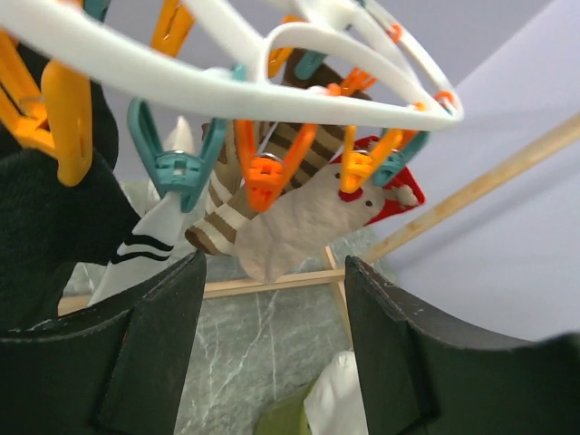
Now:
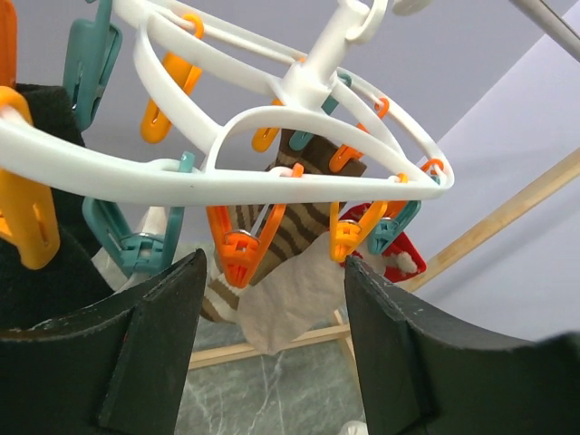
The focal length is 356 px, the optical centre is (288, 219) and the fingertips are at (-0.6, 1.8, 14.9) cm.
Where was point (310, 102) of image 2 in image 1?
[336, 22]
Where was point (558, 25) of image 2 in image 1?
out of view
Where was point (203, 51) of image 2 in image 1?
out of view
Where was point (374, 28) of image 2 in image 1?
out of view
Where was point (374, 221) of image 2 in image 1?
[387, 151]
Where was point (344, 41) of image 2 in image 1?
out of view
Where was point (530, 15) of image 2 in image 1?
out of view
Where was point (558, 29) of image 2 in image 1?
out of view
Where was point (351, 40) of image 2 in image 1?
out of view
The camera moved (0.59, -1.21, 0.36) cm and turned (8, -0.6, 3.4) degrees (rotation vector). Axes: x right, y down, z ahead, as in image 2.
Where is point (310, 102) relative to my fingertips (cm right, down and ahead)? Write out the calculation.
Match in image 1: (336, 22)
Lens distortion: small, but there's too little parallax to triangulate reliably
Estimated depth ~ 17.5 cm
Right of the camera = (x - centre x) * depth / focal length = (310 - 288) * 17.5 / 356 = 1.1 cm
Down from the camera = (y - centre y) * depth / focal length = (102 - 219) * 17.5 / 356 = -5.8 cm
Offset = (right, down, depth) - fingertips = (1.1, -5.8, 17.5) - (-0.6, 1.8, 14.9) = (1.7, -7.6, 2.6) cm
Would the fingertips close on that exact spot? no
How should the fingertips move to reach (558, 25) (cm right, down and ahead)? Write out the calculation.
Match in image 1: out of view, so can't triangulate
Estimated depth ~ 21.7 cm
Right of the camera ~ 16.7 cm
Down from the camera ~ -12.0 cm
Offset = (right, down, depth) - fingertips = (16.7, -12.0, 21.7) - (-0.6, 1.8, 14.9) = (17.3, -13.8, 6.8) cm
Would the fingertips close on that exact spot? no
